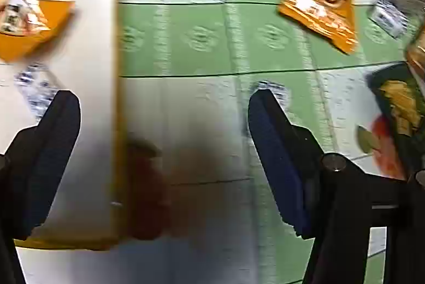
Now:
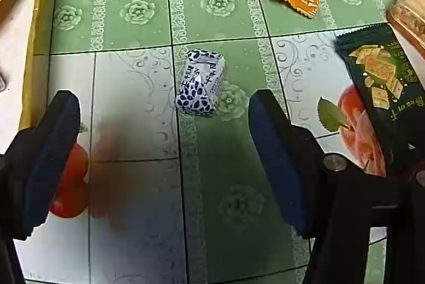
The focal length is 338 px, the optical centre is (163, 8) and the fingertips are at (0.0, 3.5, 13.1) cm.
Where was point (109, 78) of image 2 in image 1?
[179, 103]
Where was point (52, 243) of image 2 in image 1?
[132, 266]
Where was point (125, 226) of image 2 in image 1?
[203, 243]
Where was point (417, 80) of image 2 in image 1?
out of view
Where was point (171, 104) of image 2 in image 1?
[239, 130]
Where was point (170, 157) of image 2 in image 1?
[240, 178]
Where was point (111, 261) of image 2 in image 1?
[193, 276]
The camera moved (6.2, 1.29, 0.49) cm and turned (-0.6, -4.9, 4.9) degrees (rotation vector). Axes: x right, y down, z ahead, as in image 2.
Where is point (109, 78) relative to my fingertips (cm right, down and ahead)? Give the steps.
In image 1: (179, 103)
Lens distortion: small
Without the rotation = (179, 103) rotated by (0.6, 4.9, -4.9) degrees = (216, 97)
Shift in x = 216 - 109 = 107 px
Pixels from centre = 216 - 163 = 53 px
Depth = (focal length × move right - pixels from centre × move ahead) / shift = (338 × 6.2 - 53 × 0.49) / 107 = (2095.6 - 25.97) / 107 = 2069.63 / 107 = 19.3 cm
Right of the camera ≈ -3.2 cm
Down from the camera ≈ 4.1 cm
From the fingertips = (right, down, depth) - fingertips = (-3.2, 4.1, 19.3) - (0.0, 3.5, 13.1) = (-3.2, 0.6, 6.2) cm
If I closed now, would that point be between the fingertips? no
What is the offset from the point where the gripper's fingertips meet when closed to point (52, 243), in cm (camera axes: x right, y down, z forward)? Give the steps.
In image 1: (132, 266)
Lens distortion: too large to triangulate
Depth ≈ 13.1 cm
Right of the camera ≈ -5.5 cm
Down from the camera ≈ 11.7 cm
From the fingertips = (right, down, depth) - fingertips = (-5.5, 11.7, 13.1) - (0.0, 3.5, 13.1) = (-5.5, 8.2, 0.0) cm
If I closed now, would that point be between the fingertips? no
